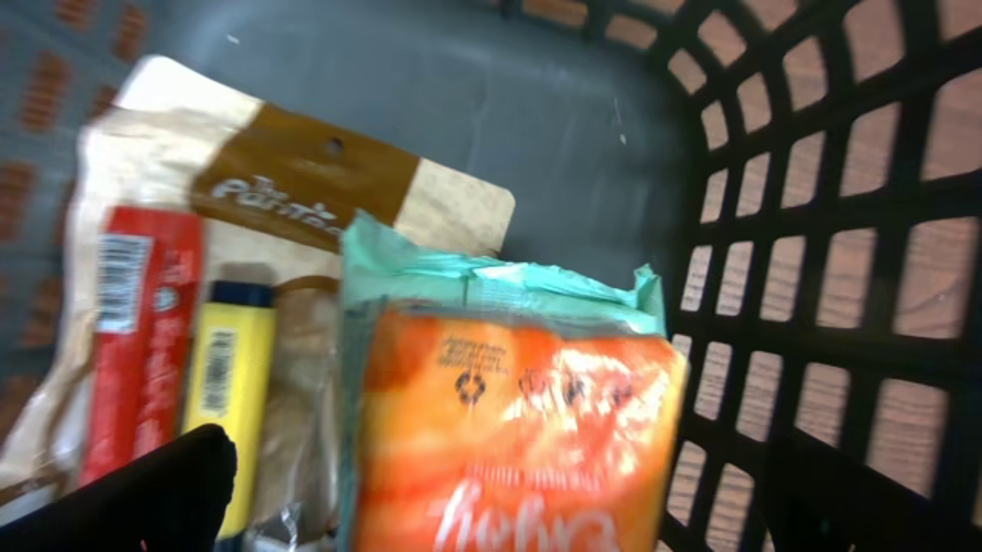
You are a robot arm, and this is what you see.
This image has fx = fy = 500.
Does `assert z(the pale green plastic packet at (393, 269)) >= z(the barcode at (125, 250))` pass, with z the distance along the camera's optical axis?
[A] no
[B] yes
[A] no
Would the barcode need a longer hook than the pale green plastic packet at (393, 269) to pull it in to the camera?
[A] yes
[B] no
[A] yes
Were this image turned on its side counterclockwise, would the barcode be shown above or below the pale green plastic packet at (393, 269)?
[A] below
[B] above
[A] below
If the pale green plastic packet at (393, 269) tows the barcode behind it, which way is the pair heading in the image, left or right?
[A] right
[B] left
[A] right
